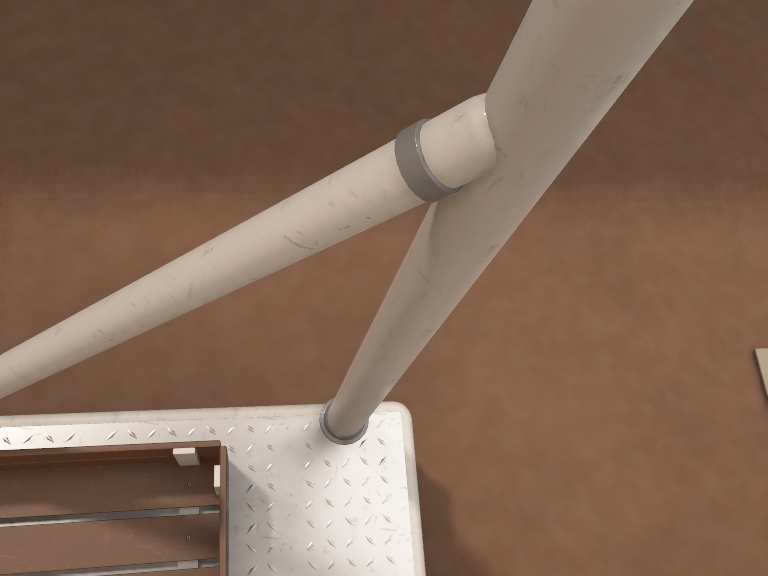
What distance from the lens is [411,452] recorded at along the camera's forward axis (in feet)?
3.609

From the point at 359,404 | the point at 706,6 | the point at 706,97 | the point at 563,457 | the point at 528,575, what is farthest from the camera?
the point at 706,6

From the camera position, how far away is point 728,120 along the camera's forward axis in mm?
1779

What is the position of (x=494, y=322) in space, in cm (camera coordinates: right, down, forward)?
(22.5, 7.0, 146.6)

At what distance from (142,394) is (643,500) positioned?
37.91 inches

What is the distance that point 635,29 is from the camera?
0.895ft

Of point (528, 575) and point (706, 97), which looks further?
point (706, 97)

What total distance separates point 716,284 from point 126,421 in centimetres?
125.7

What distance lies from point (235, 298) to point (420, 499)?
51.5 cm

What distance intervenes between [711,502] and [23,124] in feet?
5.112

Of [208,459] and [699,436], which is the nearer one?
[208,459]

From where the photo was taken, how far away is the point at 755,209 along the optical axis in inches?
66.57

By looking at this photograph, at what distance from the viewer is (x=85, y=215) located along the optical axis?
1398mm

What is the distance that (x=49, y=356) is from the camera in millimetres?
643

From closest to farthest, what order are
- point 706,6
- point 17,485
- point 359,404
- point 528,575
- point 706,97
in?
1. point 359,404
2. point 17,485
3. point 528,575
4. point 706,97
5. point 706,6

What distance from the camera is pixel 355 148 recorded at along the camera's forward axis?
1.561 meters

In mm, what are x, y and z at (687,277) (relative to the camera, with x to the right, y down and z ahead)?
(671, -23, 1588)

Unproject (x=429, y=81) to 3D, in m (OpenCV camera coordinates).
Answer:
(0.105, -0.478, 1.663)

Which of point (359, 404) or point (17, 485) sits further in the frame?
point (17, 485)

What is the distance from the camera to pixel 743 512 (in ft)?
4.622

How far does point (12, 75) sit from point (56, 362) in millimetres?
1085

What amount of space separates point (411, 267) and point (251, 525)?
0.637 meters

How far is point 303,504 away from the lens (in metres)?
1.042
